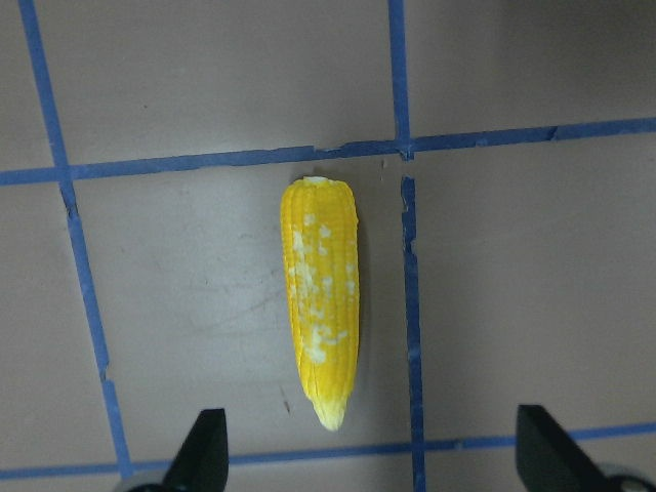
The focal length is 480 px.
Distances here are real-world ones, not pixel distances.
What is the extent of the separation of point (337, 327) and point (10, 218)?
244 millimetres

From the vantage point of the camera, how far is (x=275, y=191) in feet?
1.095

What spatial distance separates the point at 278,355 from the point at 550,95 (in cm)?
26.8

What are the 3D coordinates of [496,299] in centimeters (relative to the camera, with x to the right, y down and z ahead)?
(12.4, 3.9, 35.6)

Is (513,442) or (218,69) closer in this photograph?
(218,69)

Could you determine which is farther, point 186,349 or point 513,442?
point 513,442

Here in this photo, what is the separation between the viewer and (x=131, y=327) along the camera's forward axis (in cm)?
35.8

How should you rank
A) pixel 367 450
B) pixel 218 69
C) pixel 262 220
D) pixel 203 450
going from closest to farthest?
pixel 203 450 → pixel 218 69 → pixel 262 220 → pixel 367 450

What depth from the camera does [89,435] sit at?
38.1cm

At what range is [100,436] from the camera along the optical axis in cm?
38.1

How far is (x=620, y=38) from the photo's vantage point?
0.311 metres

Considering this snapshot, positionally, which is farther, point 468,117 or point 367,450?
point 367,450

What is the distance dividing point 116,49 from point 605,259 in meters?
0.370

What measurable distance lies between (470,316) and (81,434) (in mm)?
322

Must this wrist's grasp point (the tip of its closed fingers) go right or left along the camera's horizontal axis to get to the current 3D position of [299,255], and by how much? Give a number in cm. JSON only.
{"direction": "left", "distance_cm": 3.2}

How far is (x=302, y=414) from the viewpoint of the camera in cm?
37.9

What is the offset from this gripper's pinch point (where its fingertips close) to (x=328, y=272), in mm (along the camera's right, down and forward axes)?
(-14, -42, 136)

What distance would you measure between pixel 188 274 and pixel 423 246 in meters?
0.173

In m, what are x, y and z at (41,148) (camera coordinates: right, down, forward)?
(-0.198, -0.068, 0.324)

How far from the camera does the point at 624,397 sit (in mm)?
377

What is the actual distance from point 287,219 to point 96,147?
5.69 inches

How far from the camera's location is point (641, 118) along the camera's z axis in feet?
1.062

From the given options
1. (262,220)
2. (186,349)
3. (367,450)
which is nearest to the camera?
(262,220)

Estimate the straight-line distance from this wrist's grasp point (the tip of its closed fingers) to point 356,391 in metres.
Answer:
0.220

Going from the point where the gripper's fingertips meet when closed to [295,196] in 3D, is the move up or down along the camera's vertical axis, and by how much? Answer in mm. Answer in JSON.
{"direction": "up", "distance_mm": 90}

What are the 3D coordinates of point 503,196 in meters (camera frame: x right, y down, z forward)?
(0.122, -0.037, 0.336)

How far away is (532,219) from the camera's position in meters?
0.341
